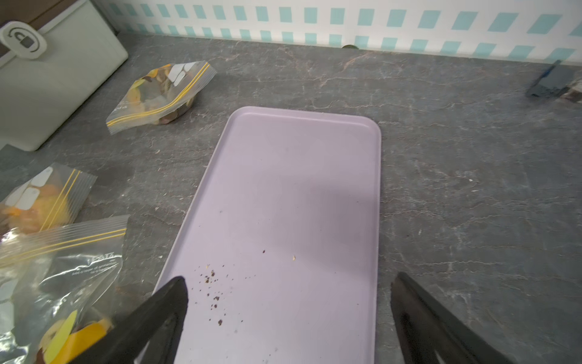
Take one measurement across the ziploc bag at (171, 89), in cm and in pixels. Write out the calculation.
Physical span ≈ 17.5 cm
Edges: (108, 127), (210, 66)
Apparent span = √((210 - 108)² + (127 - 66)²) = 119 px
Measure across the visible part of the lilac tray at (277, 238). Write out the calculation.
Physical span ≈ 28.2 cm
Edges: (178, 234), (378, 240)
Apparent span = √((378 - 178)² + (240 - 234)²) = 200 px
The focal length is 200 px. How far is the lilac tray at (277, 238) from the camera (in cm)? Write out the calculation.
Distance = focal length · physical span / apparent span = 200 · 28.2 / 200 = 28.2 cm
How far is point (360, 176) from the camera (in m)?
0.31
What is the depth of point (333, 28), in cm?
48.2
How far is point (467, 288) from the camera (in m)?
0.24
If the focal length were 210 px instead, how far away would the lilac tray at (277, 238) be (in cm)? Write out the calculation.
Distance = focal length · physical span / apparent span = 210 · 28.2 / 200 = 29.6 cm
